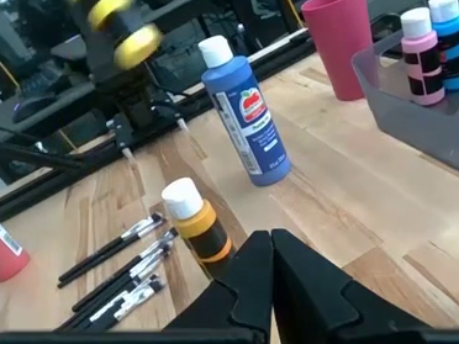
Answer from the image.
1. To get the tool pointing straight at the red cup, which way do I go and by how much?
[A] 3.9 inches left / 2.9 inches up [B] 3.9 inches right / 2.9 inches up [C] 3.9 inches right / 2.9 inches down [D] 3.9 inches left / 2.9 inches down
B
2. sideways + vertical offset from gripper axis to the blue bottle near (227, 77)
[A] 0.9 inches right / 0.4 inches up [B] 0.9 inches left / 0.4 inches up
B
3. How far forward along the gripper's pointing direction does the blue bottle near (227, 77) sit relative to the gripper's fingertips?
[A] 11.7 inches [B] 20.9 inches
A
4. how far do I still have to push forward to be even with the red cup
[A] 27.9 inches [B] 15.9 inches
B
